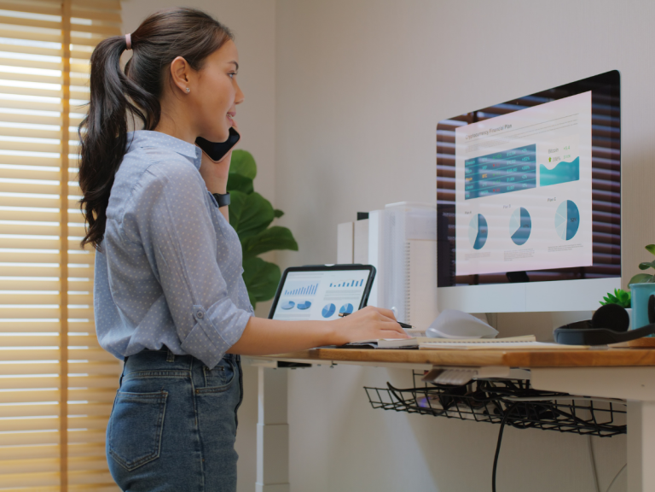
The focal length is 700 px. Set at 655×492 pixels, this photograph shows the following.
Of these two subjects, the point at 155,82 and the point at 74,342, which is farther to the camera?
the point at 74,342

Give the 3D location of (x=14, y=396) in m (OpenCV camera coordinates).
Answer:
(-1.26, 0.61, 2.83)

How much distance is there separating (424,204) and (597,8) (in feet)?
1.90

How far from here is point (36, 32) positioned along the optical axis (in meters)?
2.98

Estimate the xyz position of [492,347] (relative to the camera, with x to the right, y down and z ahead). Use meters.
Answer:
(0.21, 0.13, 0.91)

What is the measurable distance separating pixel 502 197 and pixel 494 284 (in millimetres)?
180

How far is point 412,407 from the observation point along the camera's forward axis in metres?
1.70

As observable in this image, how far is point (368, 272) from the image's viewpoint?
1638 millimetres

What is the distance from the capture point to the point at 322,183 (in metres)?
2.79

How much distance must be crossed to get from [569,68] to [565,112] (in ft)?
1.10

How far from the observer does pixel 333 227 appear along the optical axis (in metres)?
2.70

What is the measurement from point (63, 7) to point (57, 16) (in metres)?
0.05

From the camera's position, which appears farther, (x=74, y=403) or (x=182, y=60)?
(x=74, y=403)

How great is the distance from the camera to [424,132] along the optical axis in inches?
83.5

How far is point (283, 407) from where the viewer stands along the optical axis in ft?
7.33

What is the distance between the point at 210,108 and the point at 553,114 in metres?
0.66

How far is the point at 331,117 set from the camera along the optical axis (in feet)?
8.91

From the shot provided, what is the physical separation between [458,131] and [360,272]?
40 cm

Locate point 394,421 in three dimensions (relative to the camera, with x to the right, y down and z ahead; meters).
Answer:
(0.21, 0.55, 2.20)

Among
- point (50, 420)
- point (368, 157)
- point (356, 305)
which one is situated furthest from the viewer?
point (50, 420)

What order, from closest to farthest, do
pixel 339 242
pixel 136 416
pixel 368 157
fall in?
1. pixel 136 416
2. pixel 339 242
3. pixel 368 157

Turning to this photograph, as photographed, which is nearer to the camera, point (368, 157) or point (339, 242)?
point (339, 242)

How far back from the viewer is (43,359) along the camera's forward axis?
288cm
